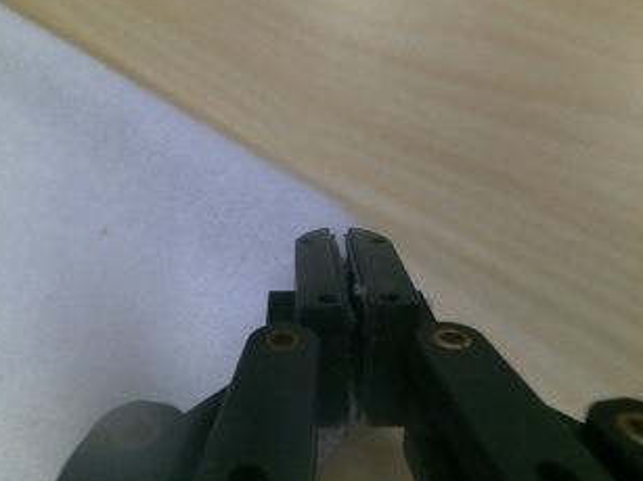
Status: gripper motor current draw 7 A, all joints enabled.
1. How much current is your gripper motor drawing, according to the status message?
The gripper motor is drawing 7 A.
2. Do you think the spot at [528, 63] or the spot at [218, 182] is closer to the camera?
When the spot at [528, 63] and the spot at [218, 182] are compared by distance to the camera, the closer is the spot at [218, 182].
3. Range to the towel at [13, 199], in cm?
Relative to the camera, the towel at [13, 199] sits at a depth of 13.8 cm.
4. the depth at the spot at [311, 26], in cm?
Seen from the camera, the spot at [311, 26] lies at a depth of 17.7 cm.
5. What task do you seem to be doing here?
Gripping or handling a cloth
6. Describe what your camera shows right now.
A black two-fingered gripper reaches in from the bottom with its fingertips close together. A pale, plain material lies to the left, and a light wood-grained surface fills the upper right. The view is slightly blurry, and nothing else stands out.
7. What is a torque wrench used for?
A torque wrench is used to tighten a bolt or nut to a specific torque.
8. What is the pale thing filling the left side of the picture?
A pale bluish-grey cloth
